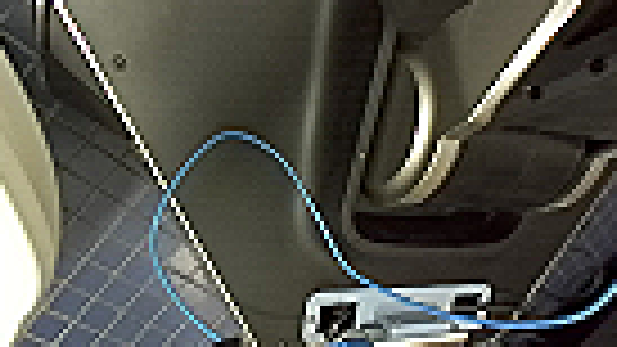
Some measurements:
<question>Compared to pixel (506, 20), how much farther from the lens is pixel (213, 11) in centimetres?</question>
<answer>5.0 centimeters.</answer>
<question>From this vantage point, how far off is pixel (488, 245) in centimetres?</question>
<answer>40.5 centimeters.</answer>
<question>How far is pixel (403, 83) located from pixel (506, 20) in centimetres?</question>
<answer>7.5 centimeters.</answer>
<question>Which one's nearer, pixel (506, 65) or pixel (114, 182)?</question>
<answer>Pixel (506, 65).</answer>
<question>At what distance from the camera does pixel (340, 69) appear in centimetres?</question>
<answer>32.0 centimeters.</answer>
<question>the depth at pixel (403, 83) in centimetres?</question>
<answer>29.6 centimeters.</answer>
